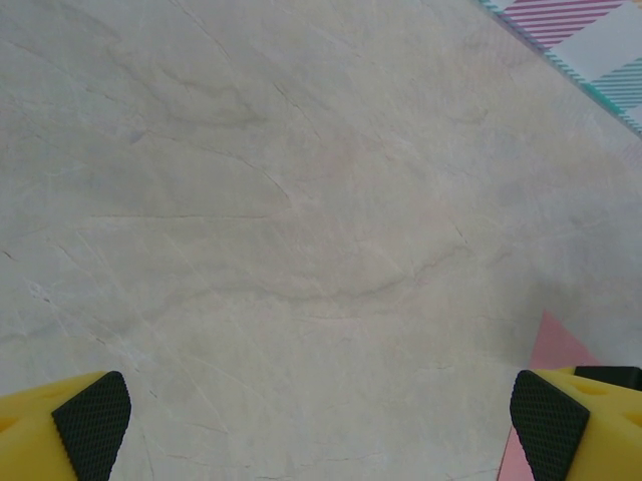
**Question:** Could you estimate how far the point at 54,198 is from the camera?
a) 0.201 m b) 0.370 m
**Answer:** a

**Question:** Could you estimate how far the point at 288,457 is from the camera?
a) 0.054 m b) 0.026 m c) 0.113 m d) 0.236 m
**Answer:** d

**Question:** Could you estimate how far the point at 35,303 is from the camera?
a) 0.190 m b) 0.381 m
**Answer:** a

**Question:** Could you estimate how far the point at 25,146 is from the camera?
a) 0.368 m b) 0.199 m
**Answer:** b

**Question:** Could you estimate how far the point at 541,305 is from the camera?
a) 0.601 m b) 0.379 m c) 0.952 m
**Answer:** b

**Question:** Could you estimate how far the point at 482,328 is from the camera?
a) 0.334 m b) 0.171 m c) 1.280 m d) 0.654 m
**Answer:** a

